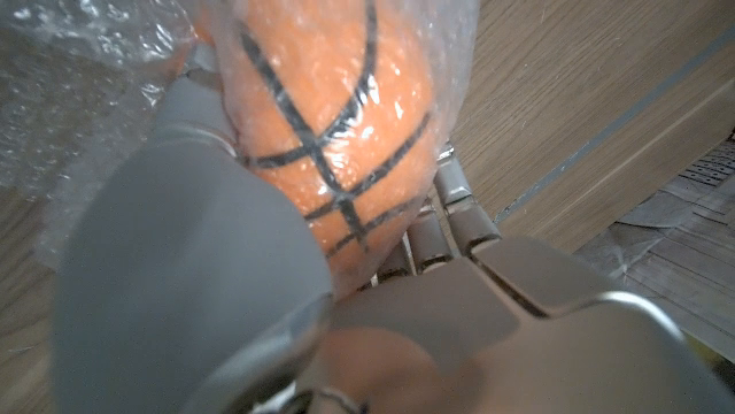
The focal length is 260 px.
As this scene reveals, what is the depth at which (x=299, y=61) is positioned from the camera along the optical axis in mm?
73
